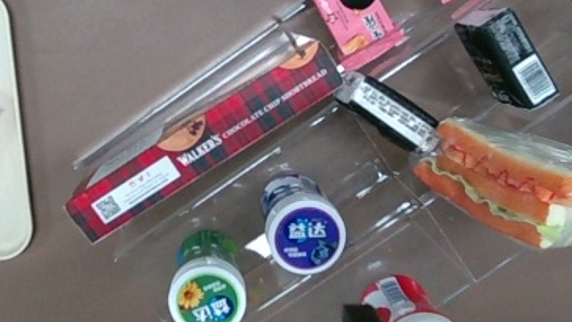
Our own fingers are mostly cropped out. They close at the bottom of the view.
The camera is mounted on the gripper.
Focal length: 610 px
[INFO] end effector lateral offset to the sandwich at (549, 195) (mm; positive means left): -195
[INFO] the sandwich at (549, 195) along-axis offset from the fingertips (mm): 174
